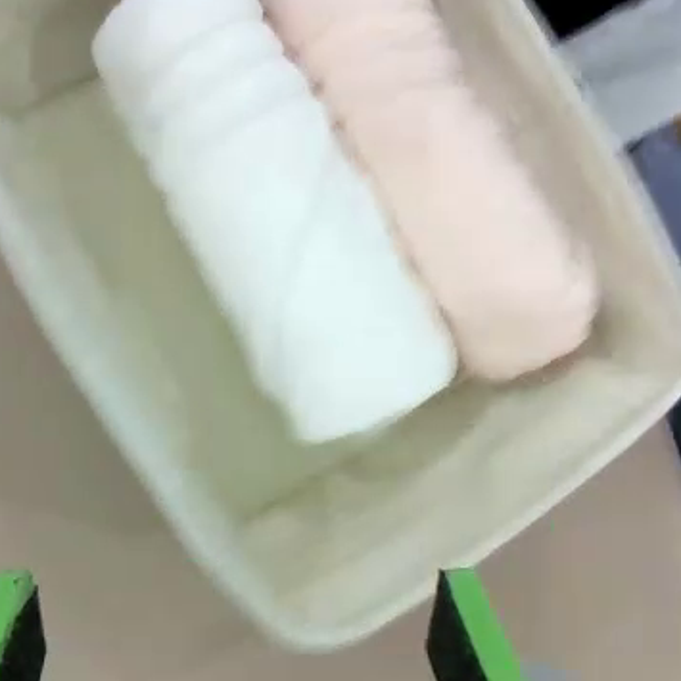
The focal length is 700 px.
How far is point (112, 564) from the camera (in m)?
0.344
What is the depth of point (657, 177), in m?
1.161
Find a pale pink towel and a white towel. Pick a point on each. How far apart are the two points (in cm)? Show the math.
Pale pink towel: pixel (509, 279), depth ~ 27.2 cm
White towel: pixel (344, 336), depth ~ 27.0 cm
Offset in the image plane ~ 7.6 cm
Depth offset = 27.2 - 27.0 = 0.2 cm
Straight-line distance = sqrt(offset in the image plane**2 + depth offset**2) = sqrt(7.6**2 + 0.2**2) = 7.6 cm
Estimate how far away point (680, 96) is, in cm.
41.3
